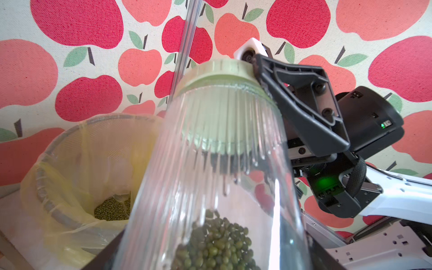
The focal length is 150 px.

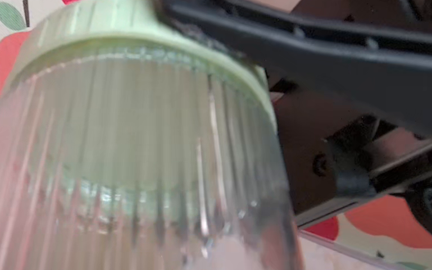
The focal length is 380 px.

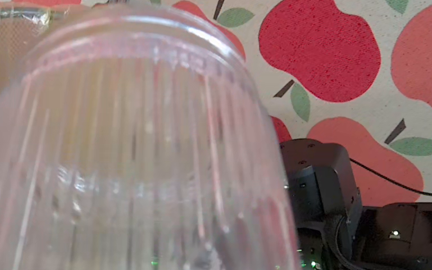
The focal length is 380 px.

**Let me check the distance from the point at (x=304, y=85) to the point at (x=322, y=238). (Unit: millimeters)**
412

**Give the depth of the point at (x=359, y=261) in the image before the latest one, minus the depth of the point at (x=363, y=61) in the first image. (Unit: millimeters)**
229

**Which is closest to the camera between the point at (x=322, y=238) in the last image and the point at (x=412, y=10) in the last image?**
point at (x=322, y=238) in the last image

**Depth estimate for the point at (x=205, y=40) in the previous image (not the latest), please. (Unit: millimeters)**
88

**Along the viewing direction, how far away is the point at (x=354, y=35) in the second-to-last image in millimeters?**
96

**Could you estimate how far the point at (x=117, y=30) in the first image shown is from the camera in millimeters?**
440

